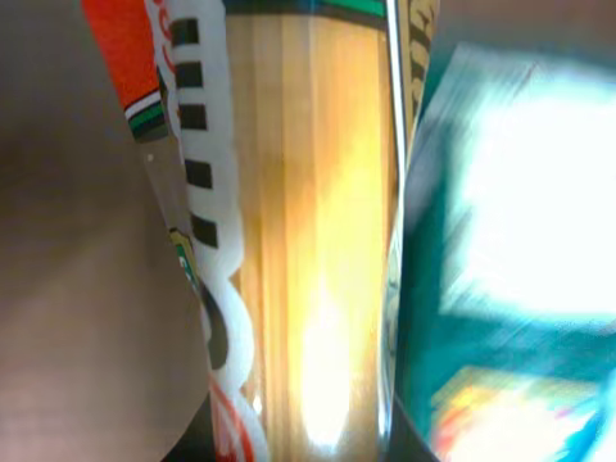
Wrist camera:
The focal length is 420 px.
Q1. Need the closer of the point at 573,46 and the point at 158,288 to the camera. Tell me briefly.
A1. The point at 158,288 is in front.

Q2. Of the point at 451,19 and the point at 176,374, which has the smaller depth? Tell me briefly.
A2. The nearer one is the point at 176,374.

Q3. How far away does the point at 81,21 sit from the point where this was shot, in cm? Tell me briefly.
A3. Its depth is about 22.7 cm.

Q4. distance from camera to the point at 87,164, in cm? Tell me briefly.
A4. Approximately 21.3 cm.

Q5. How far away does the point at 53,30 sit from the point where this was shot, in cm? Tell me briefly.
A5. Estimated at 22.4 cm.

